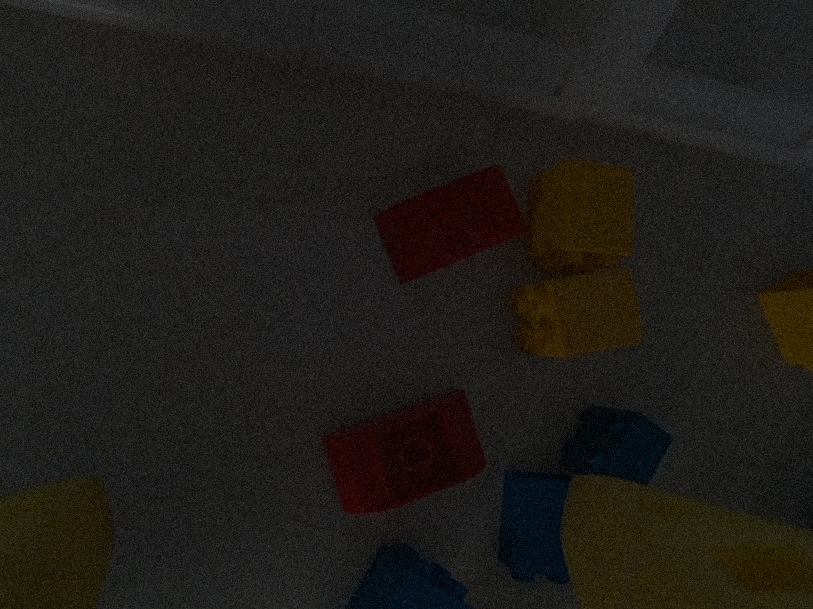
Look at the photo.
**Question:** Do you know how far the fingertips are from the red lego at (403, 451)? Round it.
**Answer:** 15 cm

